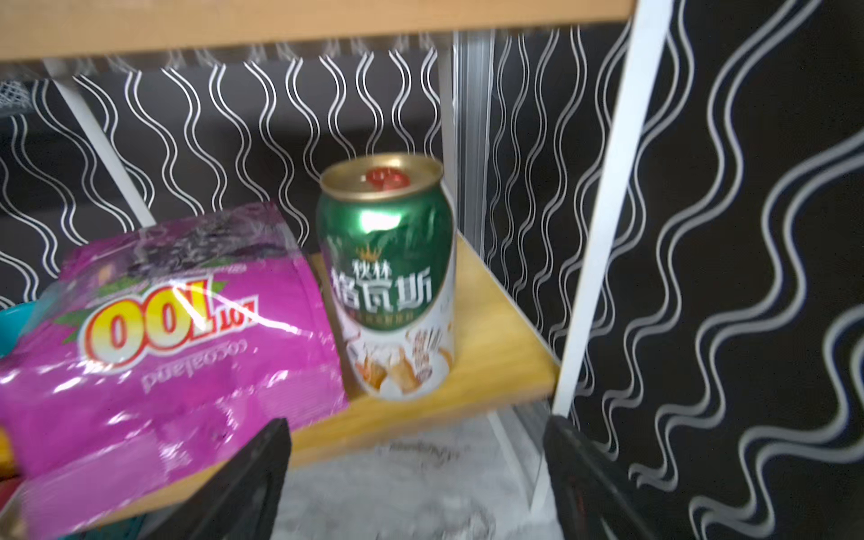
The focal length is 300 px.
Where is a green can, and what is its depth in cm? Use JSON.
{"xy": [388, 276], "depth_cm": 12.3}
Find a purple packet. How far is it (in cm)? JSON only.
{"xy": [163, 327], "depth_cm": 14.2}
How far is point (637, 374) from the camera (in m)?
0.236
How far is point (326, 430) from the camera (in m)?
0.165
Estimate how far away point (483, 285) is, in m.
0.253
